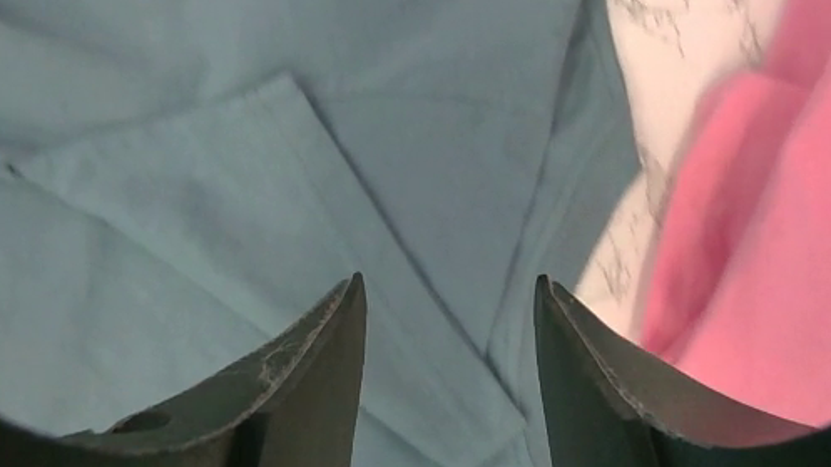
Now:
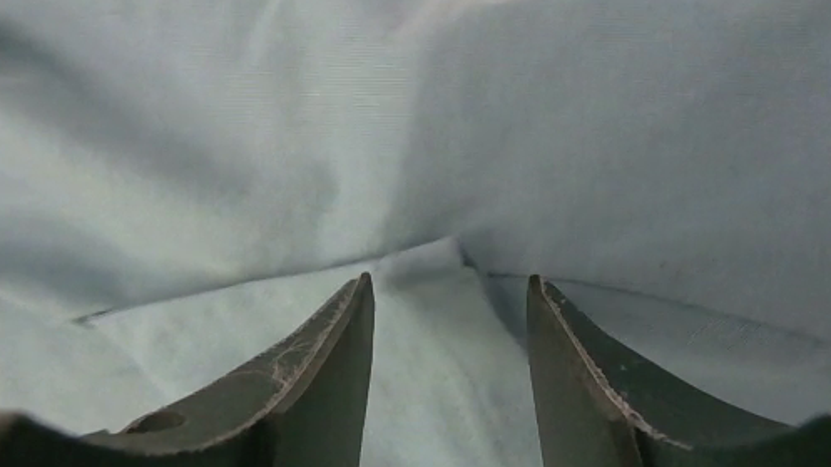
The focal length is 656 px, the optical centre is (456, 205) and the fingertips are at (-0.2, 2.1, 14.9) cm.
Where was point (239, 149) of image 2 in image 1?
[141, 46]
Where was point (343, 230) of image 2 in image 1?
[217, 82]
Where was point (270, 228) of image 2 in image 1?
[164, 88]
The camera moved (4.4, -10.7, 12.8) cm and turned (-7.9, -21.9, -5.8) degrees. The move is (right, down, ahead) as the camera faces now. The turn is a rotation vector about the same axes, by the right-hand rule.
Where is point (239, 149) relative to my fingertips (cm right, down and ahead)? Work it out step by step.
In image 1: (141, 46)
Lens distortion: small
Corrected for the turn = (141, 46) rotated by (7.9, 21.9, 5.8) degrees = (426, -52)
Shift in y = -52 - 149 = -201 px
Pixels from centre = -52 - 205 = -257 px
Depth = (focal length × move down - pixels from centre × move ahead) / shift = (656 × (-10.7) - (-257) × 12.8) / (-201) = (-7019.2 - (-3289.6)) / (-201) = -3729.6 / (-201) = 18.6 cm
Right of the camera = (x - centre x) × depth / focal length = (239 - 456) × 18.6 / 656 = -6.2 cm
Down from the camera = (y - centre y) × depth / focal length = (149 - 205) × 18.6 / 656 = -1.6 cm
From the fingertips = (right, down, depth) - fingertips = (-6.2, -1.6, 18.6) - (-0.2, 2.1, 14.9) = (-6.0, -3.7, 3.7) cm
Would the fingertips close on that exact spot? no
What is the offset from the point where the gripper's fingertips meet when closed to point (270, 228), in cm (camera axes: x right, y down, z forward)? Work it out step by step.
In image 1: (164, 88)
Lens distortion: small
Corrected for the turn = (164, 88) rotated by (7.9, 21.9, 5.8) degrees = (444, -10)
Shift in y = -10 - 228 = -238 px
Pixels from centre = -10 - 205 = -215 px
Depth = (focal length × move down - pixels from centre × move ahead) / shift = (656 × (-10.7) - (-215) × 12.8) / (-238) = (-7019.2 - (-2752)) / (-238) = -4267.2 / (-238) = 17.9 cm
Right of the camera = (x - centre x) × depth / focal length = (270 - 456) × 17.9 / 656 = -5.1 cm
Down from the camera = (y - centre y) × depth / focal length = (228 - 205) × 17.9 / 656 = 0.6 cm
From the fingertips = (right, down, depth) - fingertips = (-5.1, 0.6, 17.9) - (-0.2, 2.1, 14.9) = (-4.9, -1.5, 3.0) cm
Would the fingertips close on that exact spot? no
